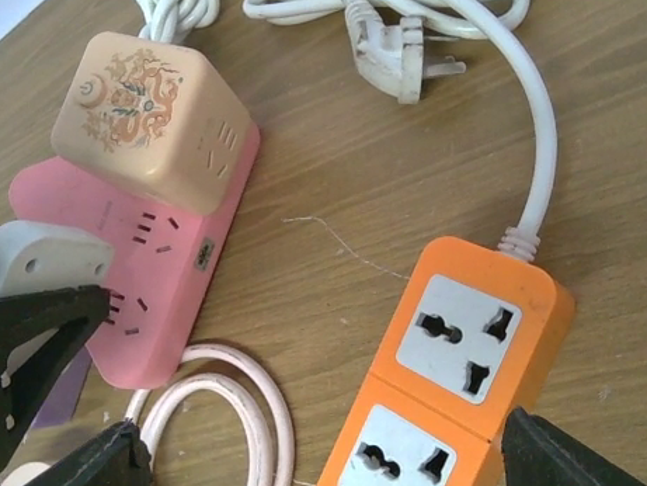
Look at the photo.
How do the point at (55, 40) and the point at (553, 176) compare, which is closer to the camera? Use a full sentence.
Between the point at (55, 40) and the point at (553, 176), the one closer to the camera is the point at (553, 176).
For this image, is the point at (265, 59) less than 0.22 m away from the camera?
no
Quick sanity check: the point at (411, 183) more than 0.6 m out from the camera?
no
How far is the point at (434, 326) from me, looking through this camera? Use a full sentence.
Relative to the camera, the point at (434, 326) sits at a depth of 0.189 m.
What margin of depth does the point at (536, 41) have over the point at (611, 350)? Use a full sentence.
Taking the point at (611, 350) as the reference, the point at (536, 41) is farther away by 0.043 m.
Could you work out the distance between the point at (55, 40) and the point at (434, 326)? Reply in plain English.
Straight-line distance, the point at (55, 40) to the point at (434, 326): 0.436 m.
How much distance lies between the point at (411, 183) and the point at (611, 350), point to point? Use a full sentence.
The distance of the point at (411, 183) from the point at (611, 350) is about 0.103 m.
